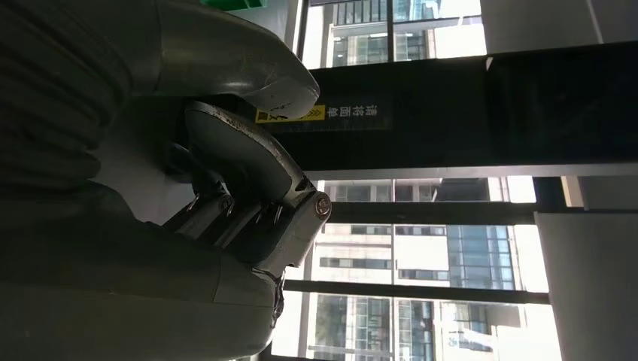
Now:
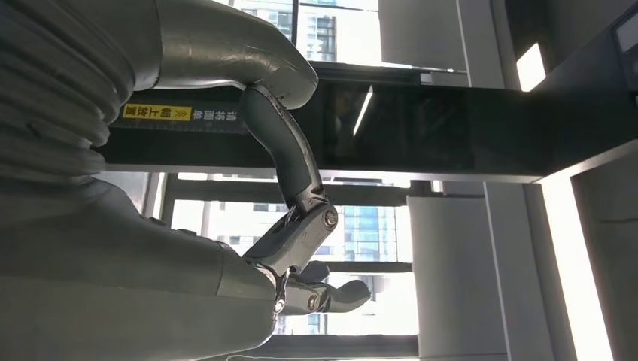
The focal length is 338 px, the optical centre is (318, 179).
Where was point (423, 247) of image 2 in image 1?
[562, 273]
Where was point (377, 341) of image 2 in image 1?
out of view
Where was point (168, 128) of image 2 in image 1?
[300, 130]
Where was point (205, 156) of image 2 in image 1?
[344, 158]
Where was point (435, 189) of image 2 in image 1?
[572, 202]
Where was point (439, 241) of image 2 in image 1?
[581, 262]
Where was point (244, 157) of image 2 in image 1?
[391, 156]
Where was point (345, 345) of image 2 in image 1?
out of view
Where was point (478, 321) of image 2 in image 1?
out of view
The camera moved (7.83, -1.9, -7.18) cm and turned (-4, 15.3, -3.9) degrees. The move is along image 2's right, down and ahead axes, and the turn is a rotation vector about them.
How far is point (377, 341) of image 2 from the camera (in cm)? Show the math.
Same point in image 1: out of view, so can't triangulate
Estimated depth ≈ 237.5 cm
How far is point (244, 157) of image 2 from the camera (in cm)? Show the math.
Same point in image 1: (391, 156)
Lens distortion: small
With the camera's turn undone = (391, 156) rotated by (4, -15.3, 3.9) degrees = (302, 135)
Disparity in x = 302 - 244 = 58 px
Pixels from centre = 302 - 318 = -16 px
Depth = (focal length * move right - pixels from centre * move ahead) / disparity = (338 * 7.83 - (-16) * (-7.18)) / 58 = (2646.54 - 114.88) / 58 = 2531.66 / 58 = 43.6 cm
